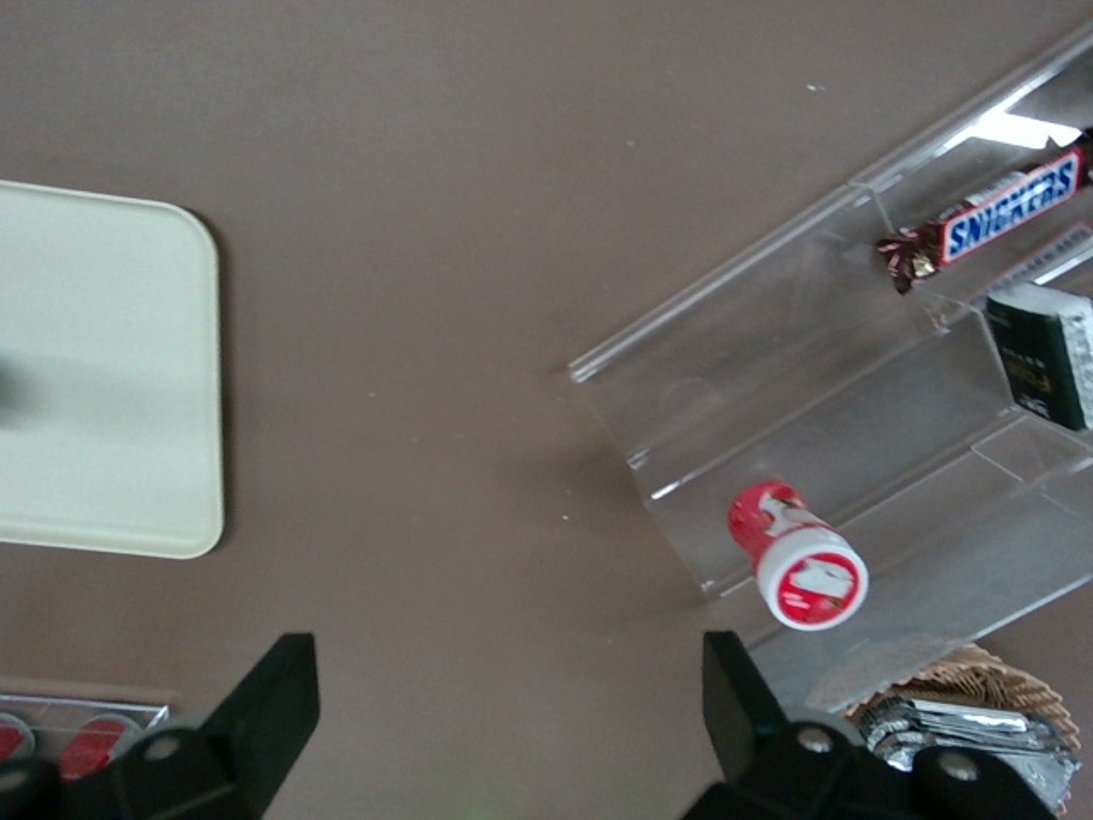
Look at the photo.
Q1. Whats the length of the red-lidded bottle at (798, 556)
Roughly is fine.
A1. approximately 0.09 m

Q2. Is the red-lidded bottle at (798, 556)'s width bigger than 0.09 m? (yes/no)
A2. no

